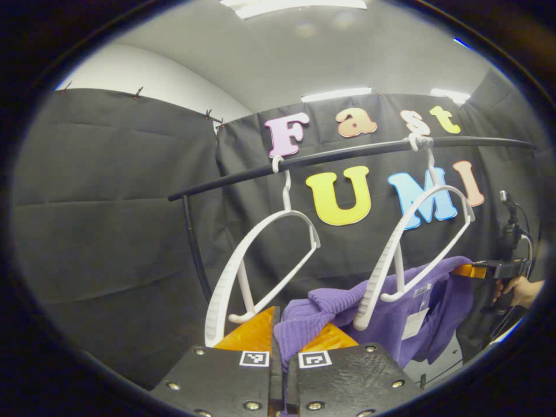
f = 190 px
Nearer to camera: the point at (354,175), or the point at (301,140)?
point at (354,175)
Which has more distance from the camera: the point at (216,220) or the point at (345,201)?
point at (216,220)
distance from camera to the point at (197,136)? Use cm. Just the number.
103.2
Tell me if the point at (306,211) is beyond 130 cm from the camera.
no
